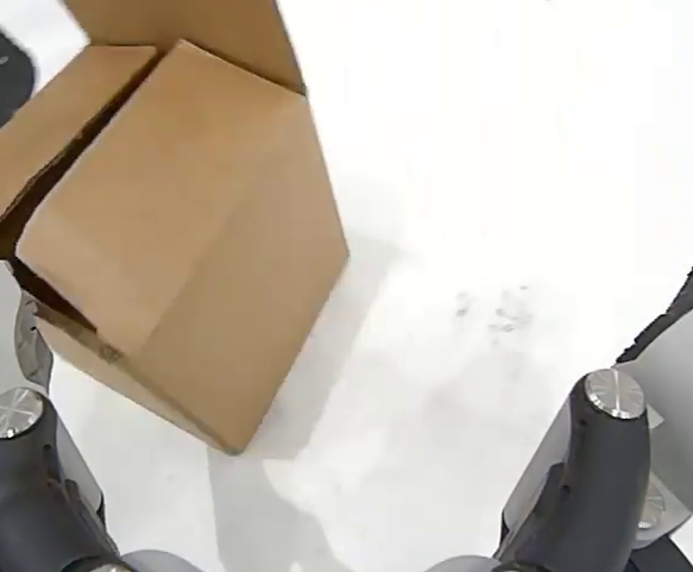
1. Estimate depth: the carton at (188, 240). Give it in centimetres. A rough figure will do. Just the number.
13
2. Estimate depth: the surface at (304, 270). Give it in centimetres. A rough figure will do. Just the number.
17
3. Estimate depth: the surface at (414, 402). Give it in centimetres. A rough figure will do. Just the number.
18
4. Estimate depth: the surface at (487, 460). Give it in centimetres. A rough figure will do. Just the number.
17
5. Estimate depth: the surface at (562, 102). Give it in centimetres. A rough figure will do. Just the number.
23
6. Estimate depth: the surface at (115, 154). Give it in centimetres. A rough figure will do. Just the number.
13
